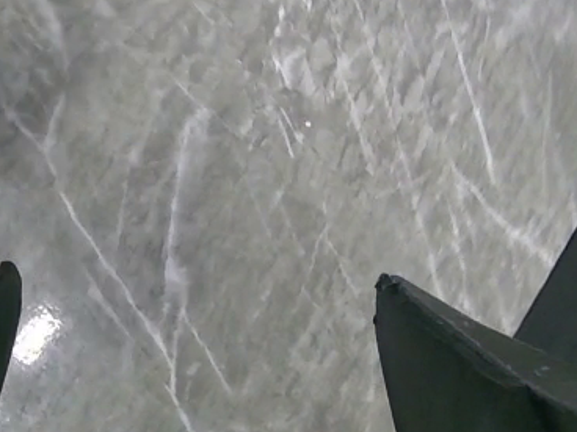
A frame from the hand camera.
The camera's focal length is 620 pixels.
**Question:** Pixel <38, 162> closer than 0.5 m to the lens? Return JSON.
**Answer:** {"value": true}

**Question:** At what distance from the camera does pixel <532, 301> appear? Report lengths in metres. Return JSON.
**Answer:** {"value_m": 0.509}

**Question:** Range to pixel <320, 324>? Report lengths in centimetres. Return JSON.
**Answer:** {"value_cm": 38.8}

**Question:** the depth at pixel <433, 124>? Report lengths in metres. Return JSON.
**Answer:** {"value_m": 0.431}

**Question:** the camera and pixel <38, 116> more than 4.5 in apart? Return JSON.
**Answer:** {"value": true}

